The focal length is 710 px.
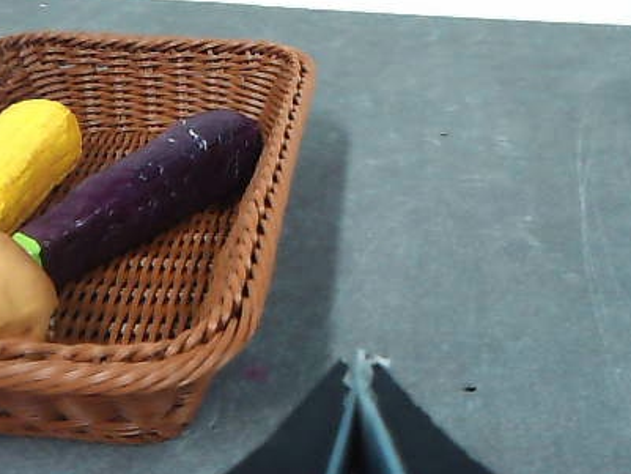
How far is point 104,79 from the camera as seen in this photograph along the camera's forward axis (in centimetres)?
44.5

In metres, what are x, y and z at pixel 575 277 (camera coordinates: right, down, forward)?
(0.133, 0.021, 0.355)

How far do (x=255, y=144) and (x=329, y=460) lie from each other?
0.312 m

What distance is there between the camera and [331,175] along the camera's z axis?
44.0 centimetres

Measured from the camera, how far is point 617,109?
530 millimetres

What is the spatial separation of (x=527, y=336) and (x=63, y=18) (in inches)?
21.40

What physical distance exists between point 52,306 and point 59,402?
0.046 metres

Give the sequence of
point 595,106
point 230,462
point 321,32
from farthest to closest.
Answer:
point 321,32
point 595,106
point 230,462

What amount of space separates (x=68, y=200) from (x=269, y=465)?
0.260 m

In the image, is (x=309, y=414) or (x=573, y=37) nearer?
(x=309, y=414)

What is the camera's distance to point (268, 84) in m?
0.436

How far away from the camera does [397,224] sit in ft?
1.294

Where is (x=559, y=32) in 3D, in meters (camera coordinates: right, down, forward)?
(0.240, -0.202, 0.686)

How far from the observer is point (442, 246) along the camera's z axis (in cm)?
37.7

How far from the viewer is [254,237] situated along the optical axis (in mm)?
266

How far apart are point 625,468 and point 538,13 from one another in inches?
21.90

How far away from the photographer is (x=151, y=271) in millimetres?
337

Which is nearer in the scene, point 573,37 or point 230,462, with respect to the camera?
point 230,462

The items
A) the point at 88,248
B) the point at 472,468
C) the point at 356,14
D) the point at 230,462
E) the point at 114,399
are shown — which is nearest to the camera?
the point at 472,468

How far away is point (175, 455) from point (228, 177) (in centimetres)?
15.5

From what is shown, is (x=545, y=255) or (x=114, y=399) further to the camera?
(x=545, y=255)

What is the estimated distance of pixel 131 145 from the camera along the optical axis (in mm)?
439

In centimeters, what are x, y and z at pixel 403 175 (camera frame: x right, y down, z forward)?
(5.5, -3.9, 44.1)
